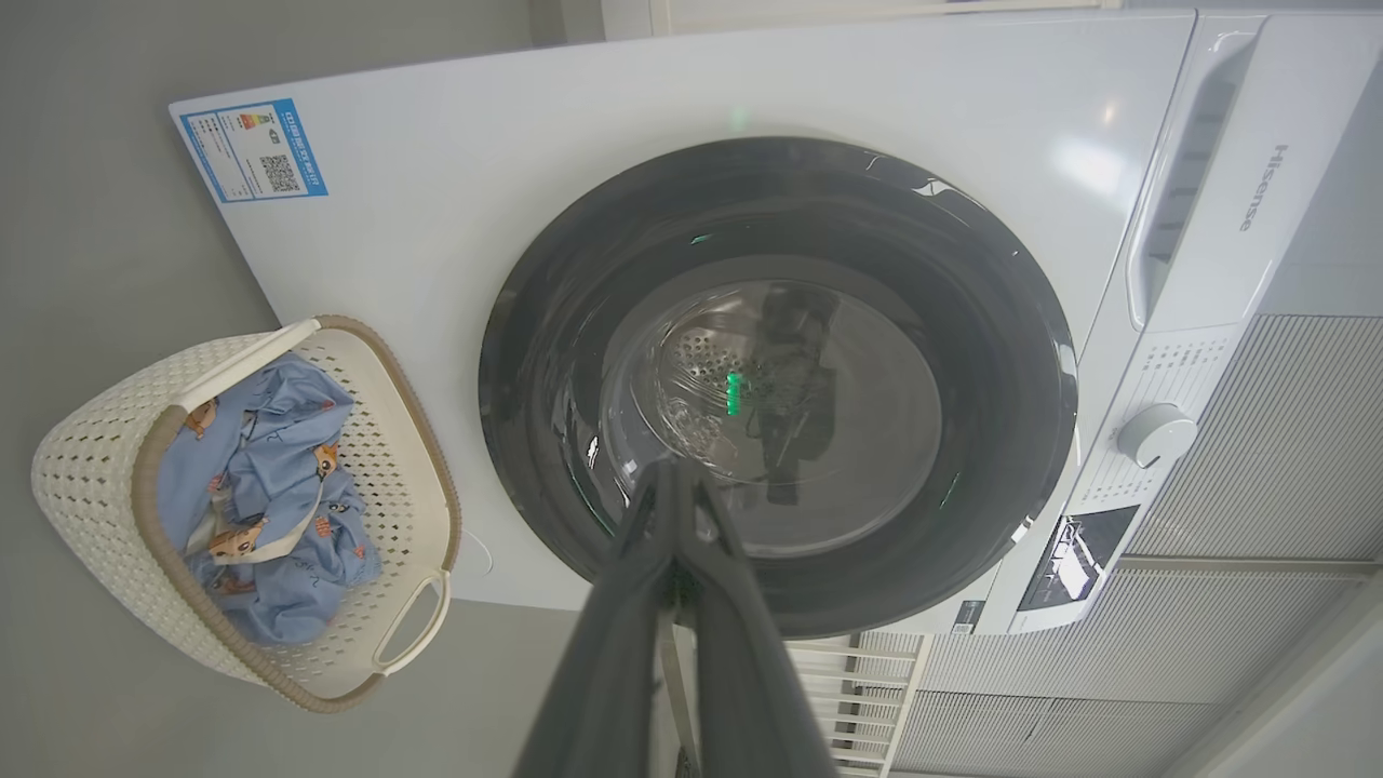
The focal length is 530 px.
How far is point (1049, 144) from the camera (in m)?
0.308
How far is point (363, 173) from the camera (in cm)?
36.8
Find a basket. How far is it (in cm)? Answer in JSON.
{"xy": [98, 455], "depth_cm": 28.3}
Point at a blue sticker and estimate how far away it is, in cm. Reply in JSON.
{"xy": [246, 138], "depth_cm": 36.4}
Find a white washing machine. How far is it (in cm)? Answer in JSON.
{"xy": [851, 260], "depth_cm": 35.4}
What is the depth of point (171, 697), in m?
0.384
